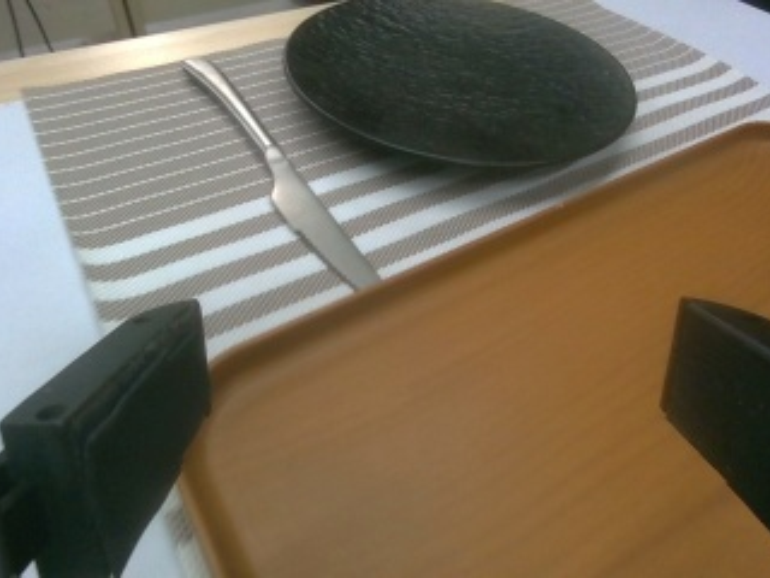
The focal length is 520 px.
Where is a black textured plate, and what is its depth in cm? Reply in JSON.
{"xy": [465, 80], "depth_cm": 32.3}
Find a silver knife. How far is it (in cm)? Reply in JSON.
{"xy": [304, 213], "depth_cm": 24.5}
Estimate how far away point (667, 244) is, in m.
0.247
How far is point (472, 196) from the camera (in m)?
0.263
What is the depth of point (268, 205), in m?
0.249
